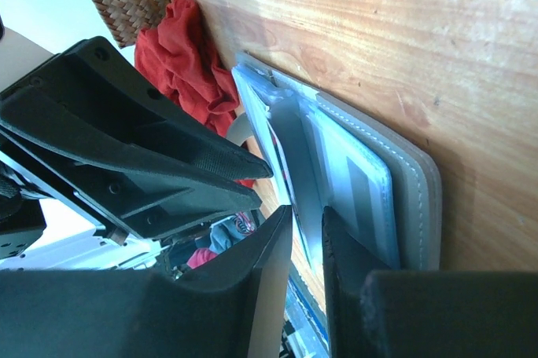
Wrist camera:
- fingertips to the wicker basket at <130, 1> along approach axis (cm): 30.6
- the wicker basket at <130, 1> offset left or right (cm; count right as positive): -20.7
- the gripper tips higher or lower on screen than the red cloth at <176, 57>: lower
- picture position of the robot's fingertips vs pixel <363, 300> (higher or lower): higher
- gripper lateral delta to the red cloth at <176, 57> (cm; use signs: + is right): -11.5
